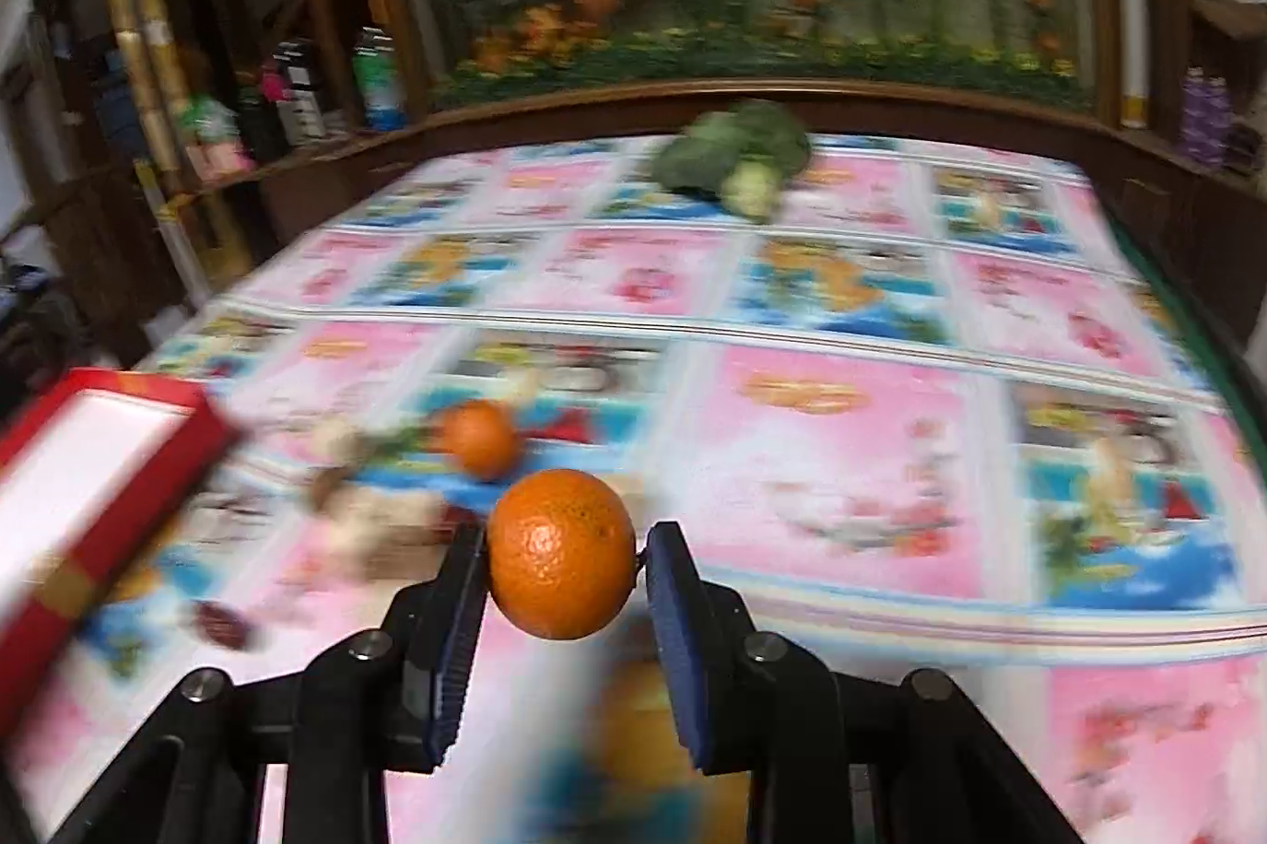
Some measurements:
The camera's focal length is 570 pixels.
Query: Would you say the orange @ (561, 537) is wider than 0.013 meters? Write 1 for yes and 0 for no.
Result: 1
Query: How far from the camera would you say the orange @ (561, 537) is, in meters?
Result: The orange @ (561, 537) sits about 0.104 meters away.
